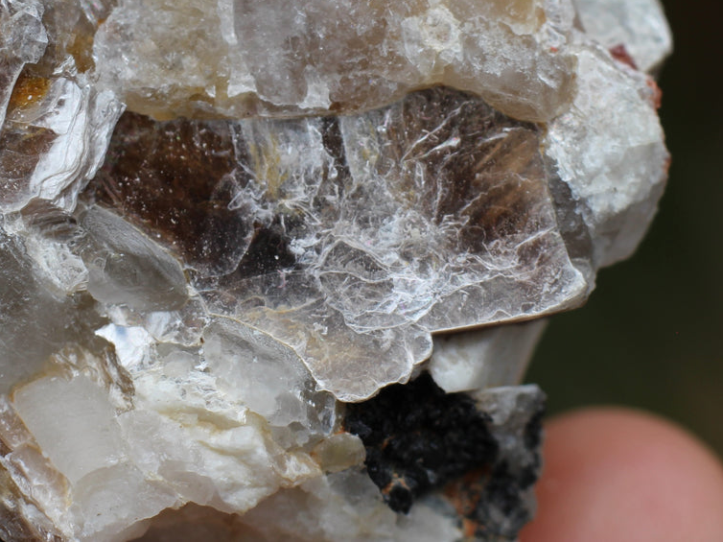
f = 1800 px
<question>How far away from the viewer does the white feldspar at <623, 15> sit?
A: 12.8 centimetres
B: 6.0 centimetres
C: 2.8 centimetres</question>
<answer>A: 12.8 centimetres</answer>
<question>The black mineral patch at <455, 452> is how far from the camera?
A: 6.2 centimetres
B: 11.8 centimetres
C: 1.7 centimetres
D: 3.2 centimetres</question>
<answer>B: 11.8 centimetres</answer>
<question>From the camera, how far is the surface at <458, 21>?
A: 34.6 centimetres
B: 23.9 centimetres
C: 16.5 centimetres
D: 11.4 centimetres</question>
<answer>D: 11.4 centimetres</answer>
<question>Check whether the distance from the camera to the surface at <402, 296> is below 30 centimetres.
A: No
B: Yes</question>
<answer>B: Yes</answer>
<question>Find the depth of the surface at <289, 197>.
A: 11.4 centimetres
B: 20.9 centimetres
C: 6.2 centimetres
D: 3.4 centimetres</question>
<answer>A: 11.4 centimetres</answer>
